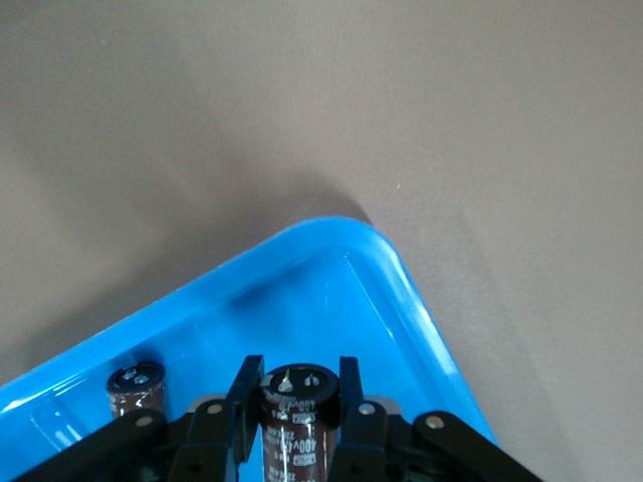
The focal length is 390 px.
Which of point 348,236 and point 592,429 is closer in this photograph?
point 348,236

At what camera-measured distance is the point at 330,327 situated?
0.220 m

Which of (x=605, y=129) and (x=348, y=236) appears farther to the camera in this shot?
(x=605, y=129)

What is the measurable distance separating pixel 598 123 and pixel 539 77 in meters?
0.040

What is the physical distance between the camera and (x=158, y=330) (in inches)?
7.31

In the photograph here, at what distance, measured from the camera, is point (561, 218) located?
0.686 feet

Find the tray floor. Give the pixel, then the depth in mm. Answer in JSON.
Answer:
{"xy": [332, 302], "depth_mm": 215}

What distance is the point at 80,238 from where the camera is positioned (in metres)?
0.208

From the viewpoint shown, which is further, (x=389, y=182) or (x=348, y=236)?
(x=389, y=182)

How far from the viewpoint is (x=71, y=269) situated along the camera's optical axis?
0.212 metres

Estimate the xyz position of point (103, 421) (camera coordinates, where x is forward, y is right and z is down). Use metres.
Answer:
(0.234, -0.134, 0.107)

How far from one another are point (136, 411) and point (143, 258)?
11.7cm

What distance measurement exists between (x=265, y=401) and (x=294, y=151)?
120 millimetres

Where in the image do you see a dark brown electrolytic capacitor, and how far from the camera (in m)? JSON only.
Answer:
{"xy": [298, 412], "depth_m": 0.129}

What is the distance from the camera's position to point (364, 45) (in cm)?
18.4

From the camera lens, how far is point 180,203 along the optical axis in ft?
0.667

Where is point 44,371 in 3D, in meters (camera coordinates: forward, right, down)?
(0.190, -0.138, 0.062)

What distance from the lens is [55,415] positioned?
23.2cm

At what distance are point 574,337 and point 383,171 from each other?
154 millimetres
